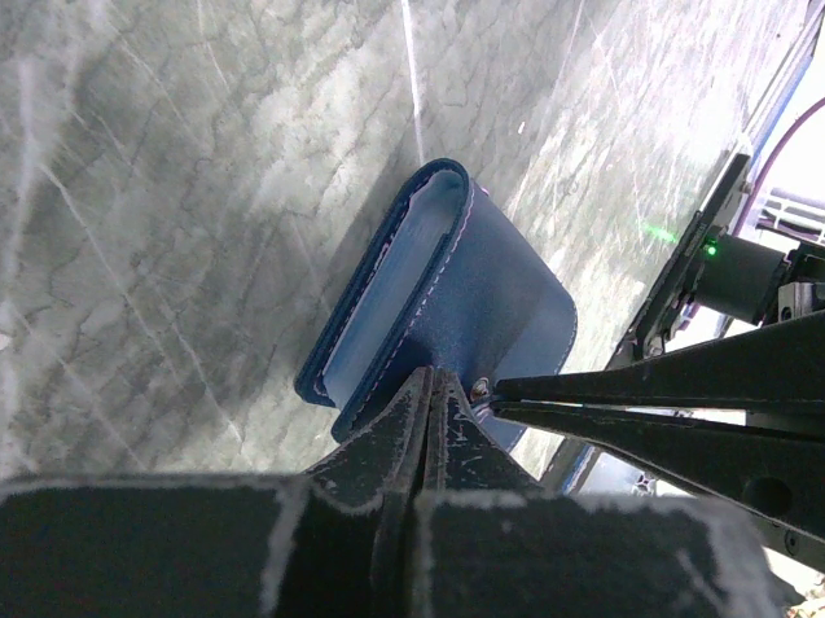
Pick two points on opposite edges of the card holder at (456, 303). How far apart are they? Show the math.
True size: about 7.2 cm
Opposite edges: (329, 405), (525, 239)
Size in the image = sqrt((525 - 329)^2 + (405 - 239)^2) = 257 px
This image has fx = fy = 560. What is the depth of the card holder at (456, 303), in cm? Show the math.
Distance = focal length * true size / size in the image = 560 * 7.2 / 257 = 15.7 cm
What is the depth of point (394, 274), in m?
0.147
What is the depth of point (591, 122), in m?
0.223
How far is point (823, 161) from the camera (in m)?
0.670
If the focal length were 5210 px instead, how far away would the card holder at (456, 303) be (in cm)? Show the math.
Distance = focal length * true size / size in the image = 5210 * 7.2 / 257 = 146.0 cm
